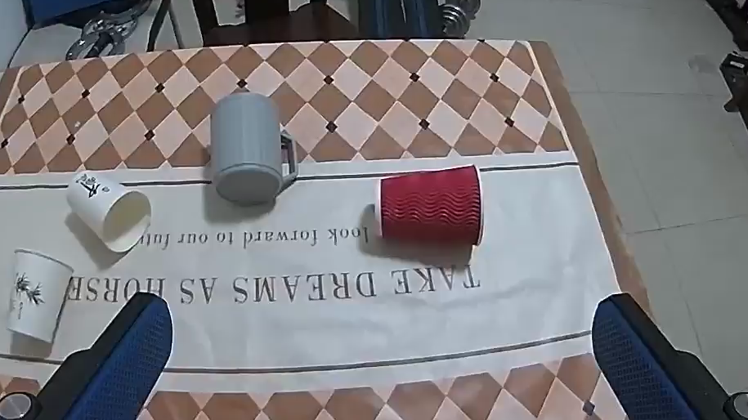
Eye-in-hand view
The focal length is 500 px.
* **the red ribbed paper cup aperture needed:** 10.5 cm
